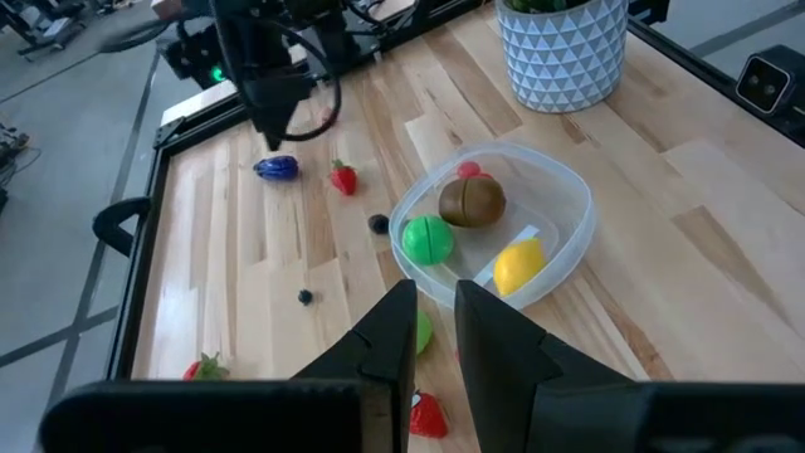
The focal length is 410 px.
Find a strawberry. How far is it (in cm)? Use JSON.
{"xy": [429, 425], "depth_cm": 31.4}
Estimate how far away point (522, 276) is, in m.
0.33
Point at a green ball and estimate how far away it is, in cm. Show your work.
Location: (429, 233)
Edge pixels: (403, 240), (453, 240)
Span in pixels = 453 − 403 = 50 px
Real span ≈ 4.7 cm
Depth = focal length × real span / span in pixels = 410 × 4.7 / 50 = 38.5 cm
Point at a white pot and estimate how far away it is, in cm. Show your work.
Location: (566, 44)
Edge pixels: (506, 56), (623, 56)
Span in pixels = 623 − 506 = 117 px
Real span ≈ 12.4 cm
Depth = focal length × real span / span in pixels = 410 × 12.4 / 117 = 43.5 cm
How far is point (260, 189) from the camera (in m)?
0.59
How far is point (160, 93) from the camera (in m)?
3.11
